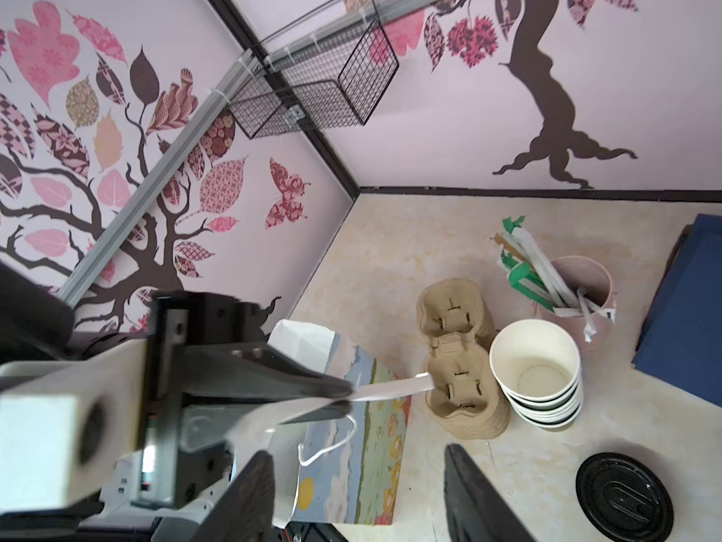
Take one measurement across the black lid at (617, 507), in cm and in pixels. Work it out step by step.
True span ≈ 8.9 cm
Edge pixels: (597, 528), (652, 472)
Span in pixels = √((652 - 597)² + (528 - 472)²) = 78 px
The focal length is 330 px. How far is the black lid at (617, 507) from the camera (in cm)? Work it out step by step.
Depth = focal length × true span / span in pixels = 330 × 8.9 / 78 = 37.7 cm
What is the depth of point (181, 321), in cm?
17.7
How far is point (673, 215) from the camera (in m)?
0.543
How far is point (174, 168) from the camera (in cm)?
68.8
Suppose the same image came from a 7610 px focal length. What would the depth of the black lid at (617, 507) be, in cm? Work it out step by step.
Depth = focal length × true span / span in pixels = 7610 × 8.9 / 78 = 868.3 cm
